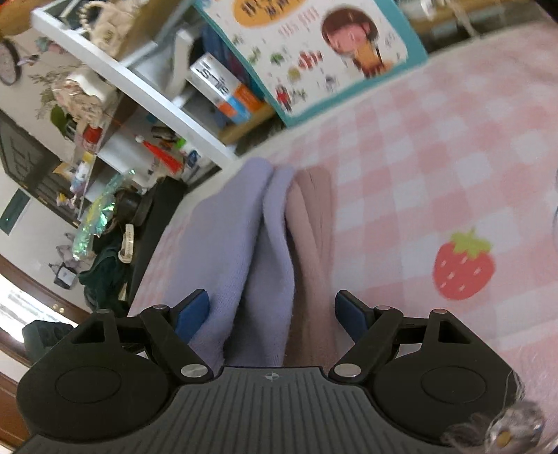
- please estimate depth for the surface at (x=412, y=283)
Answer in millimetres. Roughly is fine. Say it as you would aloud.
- one hundred thirty-two millimetres
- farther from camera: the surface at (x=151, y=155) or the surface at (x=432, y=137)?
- the surface at (x=151, y=155)
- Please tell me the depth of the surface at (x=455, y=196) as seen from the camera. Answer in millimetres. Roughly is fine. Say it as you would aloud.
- one hundred thirty-six millimetres
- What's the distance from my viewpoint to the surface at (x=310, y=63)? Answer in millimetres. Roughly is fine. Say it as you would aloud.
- two hundred ninety-eight millimetres
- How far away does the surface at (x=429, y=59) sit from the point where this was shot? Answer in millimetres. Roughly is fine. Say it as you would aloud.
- two hundred twenty-three millimetres
